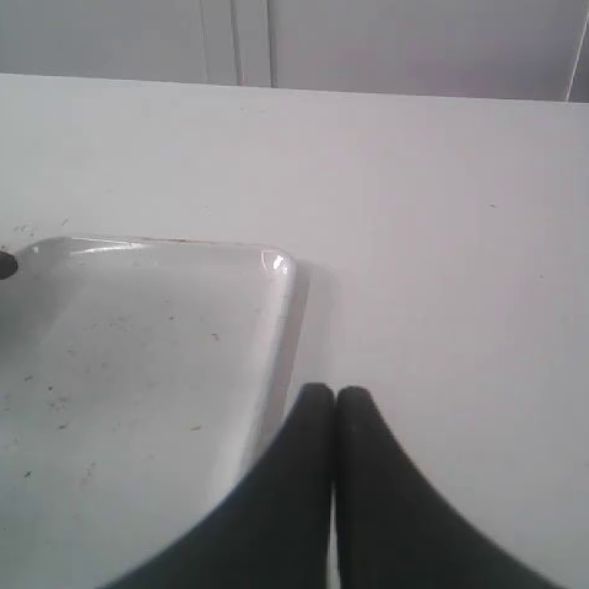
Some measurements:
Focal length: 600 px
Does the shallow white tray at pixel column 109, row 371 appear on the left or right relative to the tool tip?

left

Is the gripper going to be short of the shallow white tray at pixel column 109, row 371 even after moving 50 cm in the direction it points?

nope

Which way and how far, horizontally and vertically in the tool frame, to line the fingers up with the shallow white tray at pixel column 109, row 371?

left: 12.8 cm, then down: 10.9 cm

